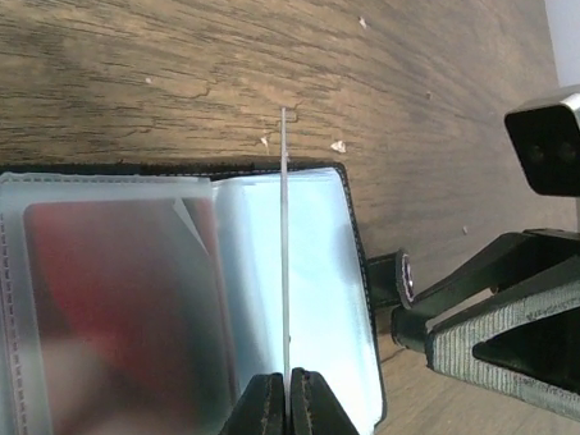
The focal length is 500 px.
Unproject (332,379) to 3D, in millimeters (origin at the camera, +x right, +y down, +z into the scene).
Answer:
(14, 53, 164)

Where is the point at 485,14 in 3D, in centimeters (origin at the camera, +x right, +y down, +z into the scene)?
(16.7, -17.3, 42.8)

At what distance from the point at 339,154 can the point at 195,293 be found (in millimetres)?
107

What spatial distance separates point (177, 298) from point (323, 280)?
0.204ft

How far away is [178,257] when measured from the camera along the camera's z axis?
121 mm

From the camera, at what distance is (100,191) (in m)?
0.106

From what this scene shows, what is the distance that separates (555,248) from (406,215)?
0.223ft

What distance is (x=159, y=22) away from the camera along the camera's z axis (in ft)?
0.471

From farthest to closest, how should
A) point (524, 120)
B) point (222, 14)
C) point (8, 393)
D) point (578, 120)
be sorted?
point (524, 120)
point (578, 120)
point (222, 14)
point (8, 393)

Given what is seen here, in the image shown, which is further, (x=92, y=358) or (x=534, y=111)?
(x=534, y=111)

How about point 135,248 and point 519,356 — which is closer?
point 135,248

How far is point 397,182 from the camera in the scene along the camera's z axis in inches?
9.80

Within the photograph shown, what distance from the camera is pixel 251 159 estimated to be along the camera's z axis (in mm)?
166

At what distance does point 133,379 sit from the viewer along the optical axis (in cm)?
10.6

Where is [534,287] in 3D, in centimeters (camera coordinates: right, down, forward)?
(8.7, 2.5, 17.9)

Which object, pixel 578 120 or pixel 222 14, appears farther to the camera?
pixel 578 120

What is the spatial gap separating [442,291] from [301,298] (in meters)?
0.080

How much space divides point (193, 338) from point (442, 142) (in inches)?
9.02

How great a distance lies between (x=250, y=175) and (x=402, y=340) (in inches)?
4.13

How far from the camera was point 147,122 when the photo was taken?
13.5 centimetres

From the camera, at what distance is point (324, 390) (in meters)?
0.083

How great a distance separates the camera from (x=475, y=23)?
399mm

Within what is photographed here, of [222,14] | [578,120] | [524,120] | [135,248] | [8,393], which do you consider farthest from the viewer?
[524,120]
